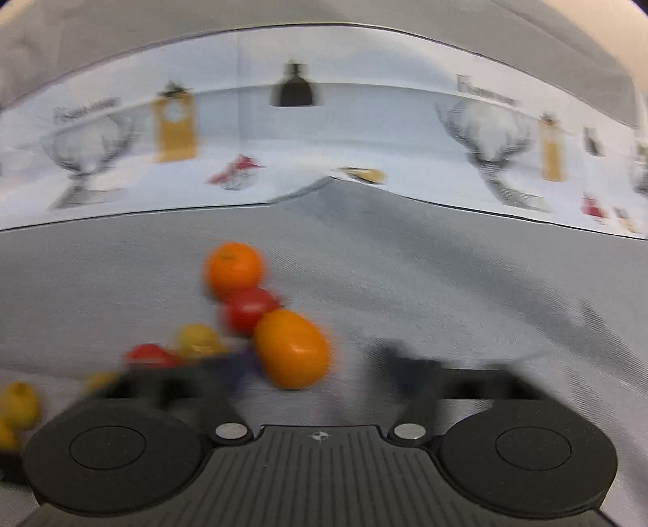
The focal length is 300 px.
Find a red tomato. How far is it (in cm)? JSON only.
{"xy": [247, 310], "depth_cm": 15.4}
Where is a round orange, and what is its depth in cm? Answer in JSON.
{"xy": [234, 270], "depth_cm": 17.3}
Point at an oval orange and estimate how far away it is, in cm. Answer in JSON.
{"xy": [293, 350], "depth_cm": 13.4}
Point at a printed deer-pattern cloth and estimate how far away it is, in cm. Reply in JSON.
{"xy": [324, 134], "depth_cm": 37.2}
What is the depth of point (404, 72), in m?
0.34
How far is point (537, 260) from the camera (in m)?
0.23
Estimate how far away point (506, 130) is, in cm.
37.4
